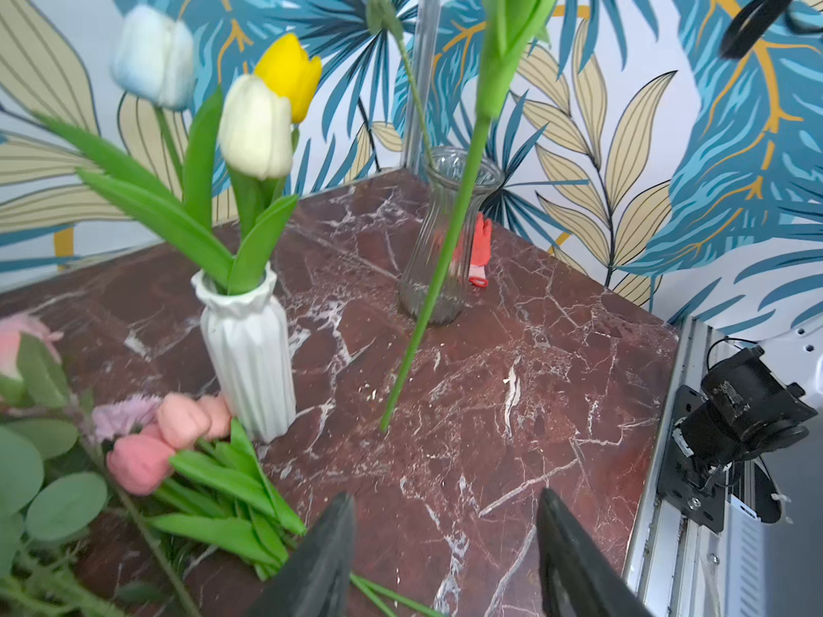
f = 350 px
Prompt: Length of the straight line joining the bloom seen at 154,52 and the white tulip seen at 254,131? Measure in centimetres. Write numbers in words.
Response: six centimetres

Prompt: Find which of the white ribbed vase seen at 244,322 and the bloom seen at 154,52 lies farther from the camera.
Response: the white ribbed vase

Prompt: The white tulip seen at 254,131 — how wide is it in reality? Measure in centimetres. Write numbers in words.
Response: four centimetres

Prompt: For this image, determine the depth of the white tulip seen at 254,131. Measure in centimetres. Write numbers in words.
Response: seventeen centimetres

